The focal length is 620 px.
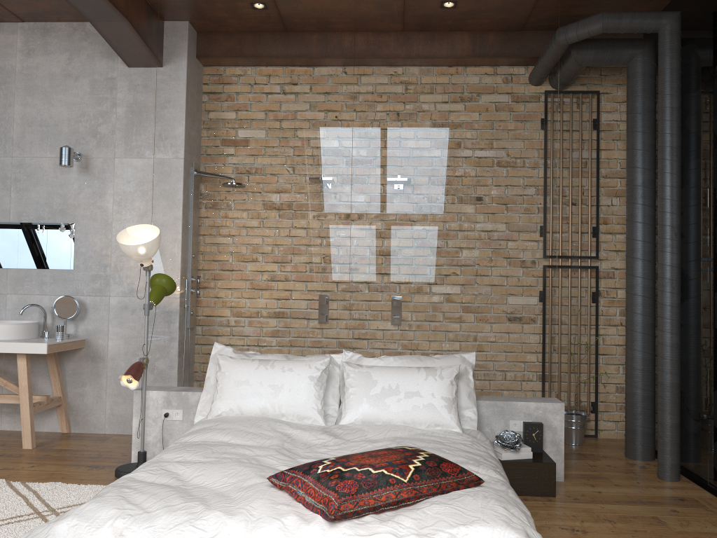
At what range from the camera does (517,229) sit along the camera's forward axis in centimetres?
424

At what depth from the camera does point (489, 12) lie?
4303 millimetres

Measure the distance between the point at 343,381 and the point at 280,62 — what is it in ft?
7.40

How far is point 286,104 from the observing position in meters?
4.36

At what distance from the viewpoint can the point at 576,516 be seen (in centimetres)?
333

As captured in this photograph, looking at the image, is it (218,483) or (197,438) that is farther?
(197,438)

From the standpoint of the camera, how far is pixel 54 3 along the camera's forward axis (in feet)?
15.8

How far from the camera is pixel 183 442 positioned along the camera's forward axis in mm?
3216

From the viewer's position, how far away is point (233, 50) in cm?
440

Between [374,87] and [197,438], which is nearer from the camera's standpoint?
[197,438]

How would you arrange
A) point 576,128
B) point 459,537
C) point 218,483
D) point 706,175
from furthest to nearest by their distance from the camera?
point 576,128
point 706,175
point 218,483
point 459,537

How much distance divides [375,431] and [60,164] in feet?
10.8

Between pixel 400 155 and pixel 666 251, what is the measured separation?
1.87m

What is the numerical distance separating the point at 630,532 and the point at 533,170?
90.4 inches

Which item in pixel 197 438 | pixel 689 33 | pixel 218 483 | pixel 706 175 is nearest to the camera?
pixel 218 483

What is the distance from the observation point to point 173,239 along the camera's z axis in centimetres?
437

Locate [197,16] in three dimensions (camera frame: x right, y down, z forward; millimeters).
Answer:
(-1145, -1798, 4423)

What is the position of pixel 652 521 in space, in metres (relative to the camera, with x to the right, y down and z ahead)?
(1.55, 1.33, 3.28)

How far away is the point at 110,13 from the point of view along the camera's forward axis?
4293mm

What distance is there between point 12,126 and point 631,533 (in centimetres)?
531

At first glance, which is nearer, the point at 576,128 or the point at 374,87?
the point at 374,87

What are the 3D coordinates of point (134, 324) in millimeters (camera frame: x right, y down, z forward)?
(-1810, 449, 5008)

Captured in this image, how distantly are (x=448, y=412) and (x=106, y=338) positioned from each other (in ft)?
9.66
